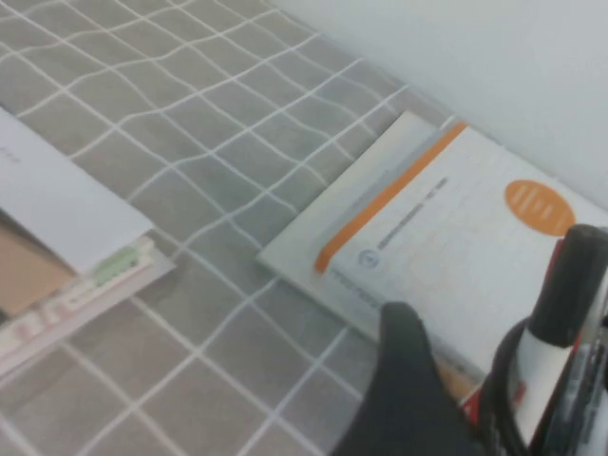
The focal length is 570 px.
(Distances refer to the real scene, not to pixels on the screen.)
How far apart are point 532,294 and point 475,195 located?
81 millimetres

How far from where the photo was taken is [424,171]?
396 mm

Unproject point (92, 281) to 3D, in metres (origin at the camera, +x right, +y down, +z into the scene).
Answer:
(-0.099, 0.023, 0.280)

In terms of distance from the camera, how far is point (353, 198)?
15.12 inches

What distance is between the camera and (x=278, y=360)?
29.2cm

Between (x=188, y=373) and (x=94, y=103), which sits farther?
(x=94, y=103)

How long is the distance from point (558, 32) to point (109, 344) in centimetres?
36.9

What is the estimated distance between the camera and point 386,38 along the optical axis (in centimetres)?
50.0

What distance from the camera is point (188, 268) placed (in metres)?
0.317

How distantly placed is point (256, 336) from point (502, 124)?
0.300 metres

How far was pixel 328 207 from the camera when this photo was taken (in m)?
0.372

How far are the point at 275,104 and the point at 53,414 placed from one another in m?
0.275

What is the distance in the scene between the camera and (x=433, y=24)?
46.8 centimetres

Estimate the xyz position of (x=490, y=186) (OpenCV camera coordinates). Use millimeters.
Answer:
(135, -33, 400)

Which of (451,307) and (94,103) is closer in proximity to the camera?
(451,307)

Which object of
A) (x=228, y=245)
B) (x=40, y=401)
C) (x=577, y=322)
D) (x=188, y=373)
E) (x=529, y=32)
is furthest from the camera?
(x=529, y=32)

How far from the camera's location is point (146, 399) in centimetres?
26.1

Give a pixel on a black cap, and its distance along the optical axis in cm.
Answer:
(570,290), 18.3 cm
